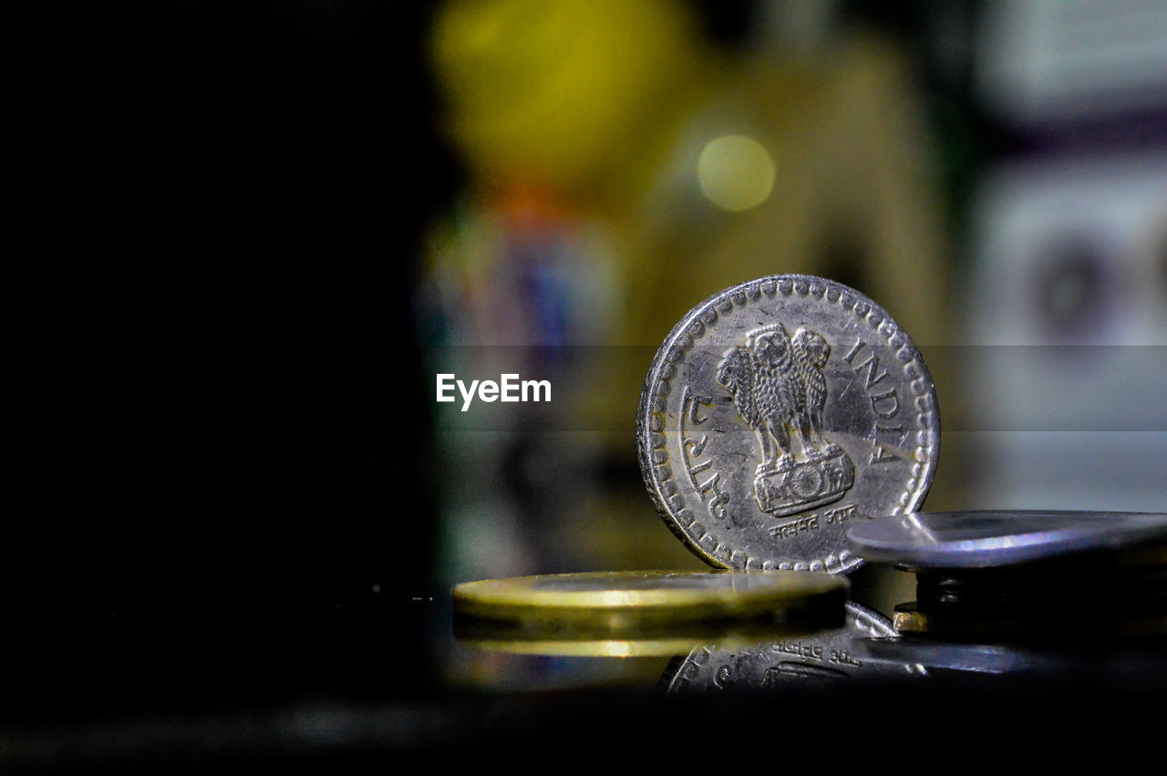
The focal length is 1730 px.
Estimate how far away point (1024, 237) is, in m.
0.167
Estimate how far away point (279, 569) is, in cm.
15.9
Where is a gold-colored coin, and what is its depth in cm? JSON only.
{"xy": [646, 599], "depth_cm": 11.8}
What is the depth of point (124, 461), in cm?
15.6
